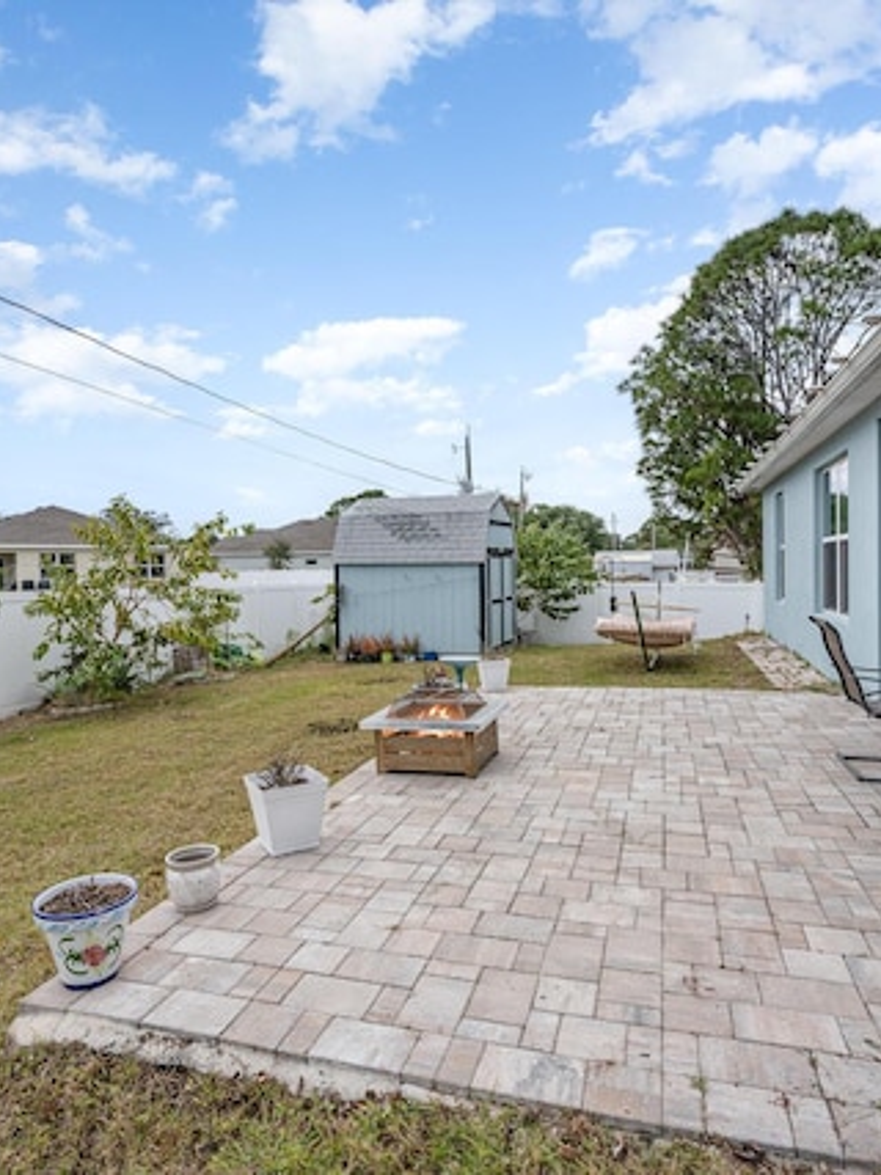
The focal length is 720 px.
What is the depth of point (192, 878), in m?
2.979
